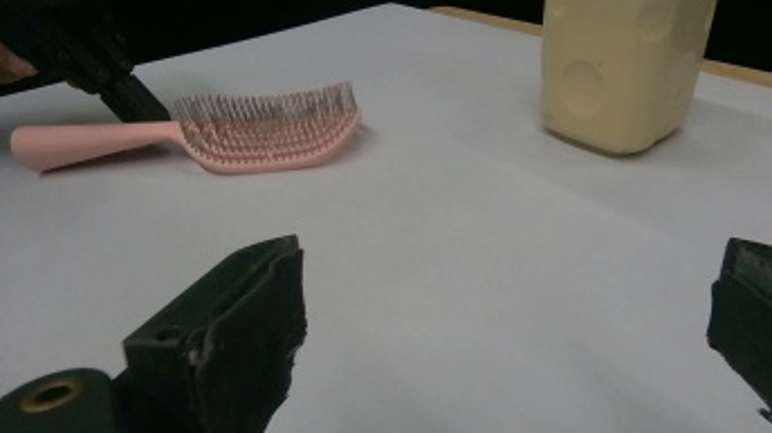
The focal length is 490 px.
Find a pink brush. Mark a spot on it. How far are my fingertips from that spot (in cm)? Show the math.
Where the fingertips would meet: pixel (495, 263), depth ≈ 11.2 cm
Pink brush: pixel (247, 135), depth ≈ 32.7 cm
Ahead = object depth - fingertip depth = 32.7 - 11.2 = 21.5 cm
Right of the fingertips ≈ -14.9 cm
Down from the fingertips ≈ -7.3 cm
Total distance = √(ahead² + right² + down²) = √(21.5² + (-14.9)² + (-7.3)²) = 27.2 cm
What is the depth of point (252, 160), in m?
0.32
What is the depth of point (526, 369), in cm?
18.7
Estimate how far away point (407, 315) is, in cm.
21.3
